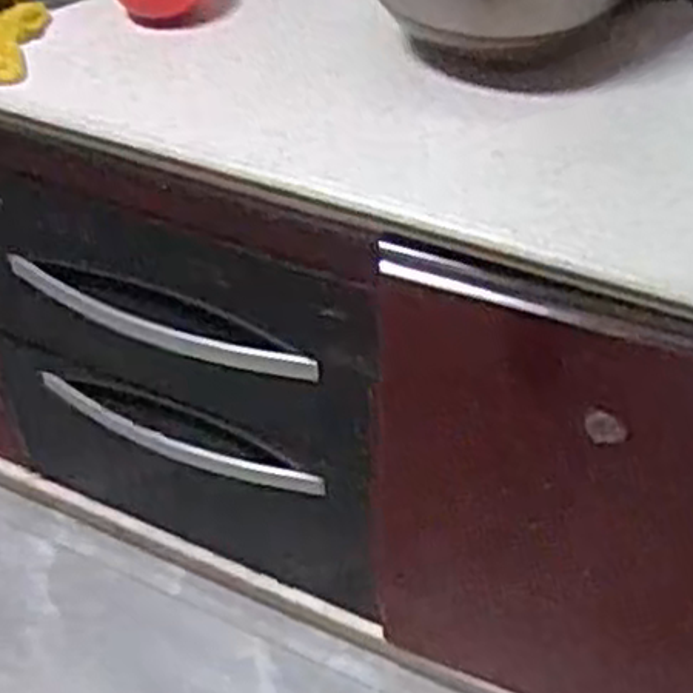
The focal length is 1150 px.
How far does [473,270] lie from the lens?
3.304 feet

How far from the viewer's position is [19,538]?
5.558 feet

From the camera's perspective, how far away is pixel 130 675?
159.8 cm

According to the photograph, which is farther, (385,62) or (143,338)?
(143,338)

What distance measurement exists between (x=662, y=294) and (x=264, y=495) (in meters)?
0.770

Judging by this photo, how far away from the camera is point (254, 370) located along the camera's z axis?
1263 mm

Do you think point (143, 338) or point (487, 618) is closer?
point (143, 338)

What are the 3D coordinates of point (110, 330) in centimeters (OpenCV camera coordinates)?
(-27.4, -1.9, 132.6)

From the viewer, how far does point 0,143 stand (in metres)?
1.206

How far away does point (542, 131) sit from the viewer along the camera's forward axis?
41.91 inches

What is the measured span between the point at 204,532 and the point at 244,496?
3.29 inches

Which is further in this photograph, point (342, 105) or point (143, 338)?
point (143, 338)

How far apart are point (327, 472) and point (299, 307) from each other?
0.250m

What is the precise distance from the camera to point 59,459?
1.656 metres

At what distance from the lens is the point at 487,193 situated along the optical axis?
1.043 meters

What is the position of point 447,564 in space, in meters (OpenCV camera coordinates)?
(0.129, 0.280, 1.493)

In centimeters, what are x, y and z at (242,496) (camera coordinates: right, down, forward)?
(-14.2, 20.4, 156.7)

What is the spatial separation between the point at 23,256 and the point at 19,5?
0.297 metres

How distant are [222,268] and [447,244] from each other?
295 mm

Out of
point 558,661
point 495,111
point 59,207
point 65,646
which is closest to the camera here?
point 495,111

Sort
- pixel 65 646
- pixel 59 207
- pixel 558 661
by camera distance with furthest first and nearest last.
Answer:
1. pixel 65 646
2. pixel 558 661
3. pixel 59 207

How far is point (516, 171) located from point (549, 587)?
2.067 ft

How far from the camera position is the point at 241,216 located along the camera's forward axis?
111.8 cm
